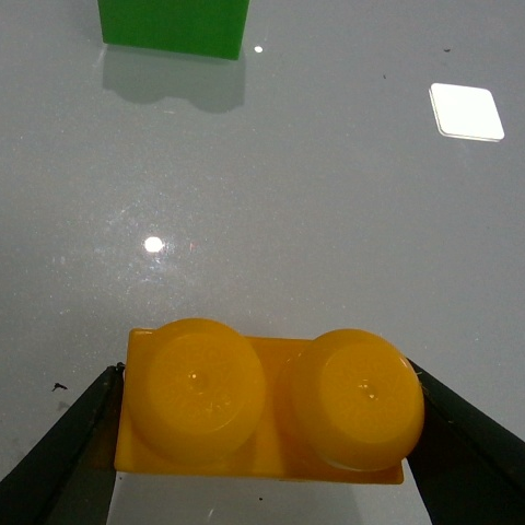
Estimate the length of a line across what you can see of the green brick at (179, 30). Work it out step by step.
Physical size ≈ 6.2 cm
Edge pixels: (102, 30), (243, 30)
Size in the image = 243 − 102 = 141 px
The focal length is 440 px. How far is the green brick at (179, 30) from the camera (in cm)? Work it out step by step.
Distance = focal length × physical size ÷ size in the image = 440 × 6.2 ÷ 141 = 19.3 cm
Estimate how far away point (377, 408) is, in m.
0.079
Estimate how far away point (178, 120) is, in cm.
18.5
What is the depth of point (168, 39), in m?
0.193
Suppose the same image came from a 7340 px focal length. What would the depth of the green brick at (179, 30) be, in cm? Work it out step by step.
Distance = focal length × physical size ÷ size in the image = 7340 × 6.2 ÷ 141 = 322.8 cm
